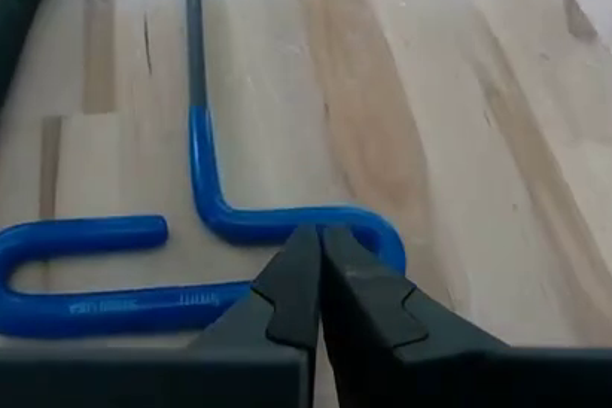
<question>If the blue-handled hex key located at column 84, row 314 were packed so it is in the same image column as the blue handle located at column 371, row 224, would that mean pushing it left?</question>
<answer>no</answer>
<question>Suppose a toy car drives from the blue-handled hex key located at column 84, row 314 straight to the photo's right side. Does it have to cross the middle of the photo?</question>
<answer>yes</answer>
